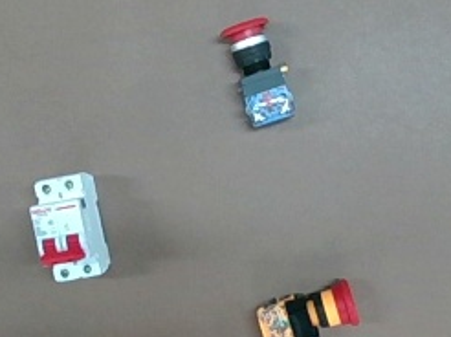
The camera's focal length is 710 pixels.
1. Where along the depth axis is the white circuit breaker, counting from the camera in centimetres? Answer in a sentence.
Its depth is about 50.5 cm.
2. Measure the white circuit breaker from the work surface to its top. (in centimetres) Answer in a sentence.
It's 6.9 cm tall.
